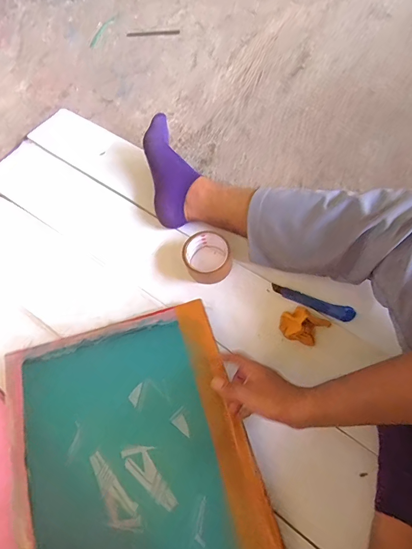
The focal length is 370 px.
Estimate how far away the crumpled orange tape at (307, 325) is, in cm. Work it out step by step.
Edge pixels: (278, 327), (331, 324)
Actual size parallel to the image plane ≈ 9.4 cm
Size in the image = √((331 - 278)² + (327 - 324)²) = 53 px
Distance from the camera = focal length × actual size / size in the image = 370 × 9.4 / 53 = 65.6 cm
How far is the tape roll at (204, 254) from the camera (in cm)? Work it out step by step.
Edge pixels: (207, 230), (207, 284)
Actual size parallel to the image plane ≈ 10.5 cm
Size in the image = 284 - 230 = 54 px
Distance from the camera = focal length × actual size / size in the image = 370 × 10.5 / 54 = 71.9 cm
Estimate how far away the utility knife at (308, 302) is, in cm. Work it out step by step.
Edge pixels: (273, 290), (355, 316)
Actual size parallel to the image plane ≈ 16.1 cm
Size in the image = √((355 - 273)² + (316 - 290)²) = 86 px
Distance from the camera = focal length × actual size / size in the image = 370 × 16.1 / 86 = 69.3 cm
